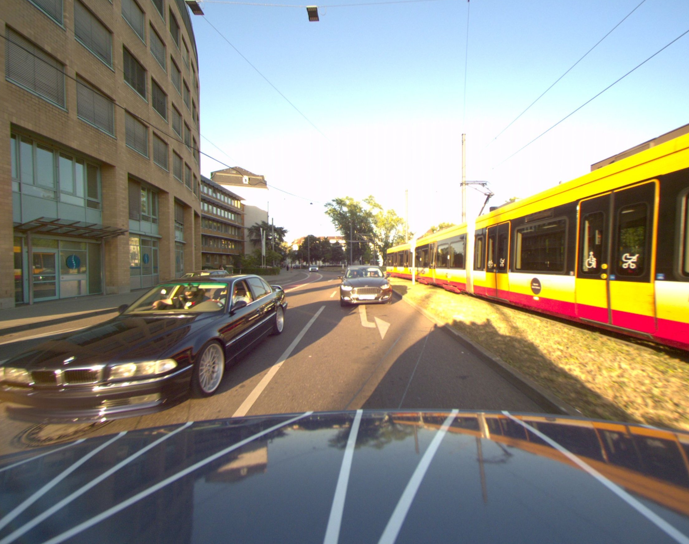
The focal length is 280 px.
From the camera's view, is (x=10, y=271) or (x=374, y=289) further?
(x=10, y=271)

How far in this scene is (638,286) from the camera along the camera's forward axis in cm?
409

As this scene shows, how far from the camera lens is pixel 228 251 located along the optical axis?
192ft

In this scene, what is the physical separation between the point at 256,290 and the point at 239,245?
6195cm

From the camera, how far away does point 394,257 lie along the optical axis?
2896 cm

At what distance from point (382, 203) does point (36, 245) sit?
70019 mm

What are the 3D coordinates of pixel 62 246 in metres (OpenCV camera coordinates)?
(-12.76, -1.18, 13.63)

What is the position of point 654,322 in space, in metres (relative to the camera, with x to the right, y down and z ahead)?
(4.59, 0.75, 3.93)

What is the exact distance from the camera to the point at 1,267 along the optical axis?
1069 centimetres

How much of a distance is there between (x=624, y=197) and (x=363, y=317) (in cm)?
643

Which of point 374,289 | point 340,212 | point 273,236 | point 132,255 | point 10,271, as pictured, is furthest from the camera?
point 340,212

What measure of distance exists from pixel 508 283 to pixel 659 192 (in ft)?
14.6

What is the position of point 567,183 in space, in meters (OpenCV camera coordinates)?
(5.72, -2.26, 6.89)

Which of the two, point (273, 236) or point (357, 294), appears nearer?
point (357, 294)

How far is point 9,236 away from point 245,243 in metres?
59.1

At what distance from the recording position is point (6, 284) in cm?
1084

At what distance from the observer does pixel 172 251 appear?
2155cm

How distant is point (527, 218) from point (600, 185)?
7.25 feet

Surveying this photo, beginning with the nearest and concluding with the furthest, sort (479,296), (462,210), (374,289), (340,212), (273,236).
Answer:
(374,289), (479,296), (462,210), (273,236), (340,212)

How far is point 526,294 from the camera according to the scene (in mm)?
7156

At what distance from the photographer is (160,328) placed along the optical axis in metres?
3.85

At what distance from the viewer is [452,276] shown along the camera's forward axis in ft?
42.6

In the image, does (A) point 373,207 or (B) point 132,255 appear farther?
(A) point 373,207
